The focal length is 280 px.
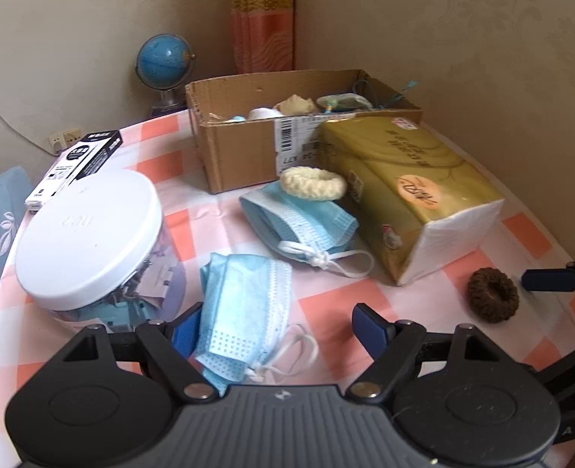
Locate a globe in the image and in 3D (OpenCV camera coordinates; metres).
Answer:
[166, 65], at (-0.403, -0.569, 0.770)

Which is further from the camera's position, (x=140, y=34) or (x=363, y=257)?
(x=140, y=34)

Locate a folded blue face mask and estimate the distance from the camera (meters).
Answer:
(243, 307), 0.129 meters

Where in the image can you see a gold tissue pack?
(407, 189)

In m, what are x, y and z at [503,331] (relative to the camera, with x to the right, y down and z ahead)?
(0.153, 0.067, 0.148)

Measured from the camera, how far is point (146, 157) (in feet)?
0.977

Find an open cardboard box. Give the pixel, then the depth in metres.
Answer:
(247, 143), 0.217 metres

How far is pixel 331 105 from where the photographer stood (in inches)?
10.26

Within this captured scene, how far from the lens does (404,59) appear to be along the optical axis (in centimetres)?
37.7

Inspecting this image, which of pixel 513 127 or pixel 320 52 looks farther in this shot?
pixel 320 52

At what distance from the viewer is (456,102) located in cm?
31.6

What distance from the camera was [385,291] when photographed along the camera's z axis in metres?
0.177

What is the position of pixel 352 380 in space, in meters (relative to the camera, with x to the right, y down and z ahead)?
(0.035, 0.079, 0.136)

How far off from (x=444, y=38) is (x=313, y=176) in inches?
12.81

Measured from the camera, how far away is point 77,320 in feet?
0.354

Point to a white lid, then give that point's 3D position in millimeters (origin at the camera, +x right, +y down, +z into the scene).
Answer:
(91, 235), at (-97, 0, 117)

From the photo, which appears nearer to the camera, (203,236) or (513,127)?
(203,236)

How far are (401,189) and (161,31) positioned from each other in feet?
3.790

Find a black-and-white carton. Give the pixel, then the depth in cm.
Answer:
(76,163), 26.5 cm

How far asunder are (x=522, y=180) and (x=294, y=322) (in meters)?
0.321

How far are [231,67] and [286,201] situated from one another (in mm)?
1109

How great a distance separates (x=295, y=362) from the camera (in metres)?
0.144

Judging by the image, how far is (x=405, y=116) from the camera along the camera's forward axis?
0.247 meters
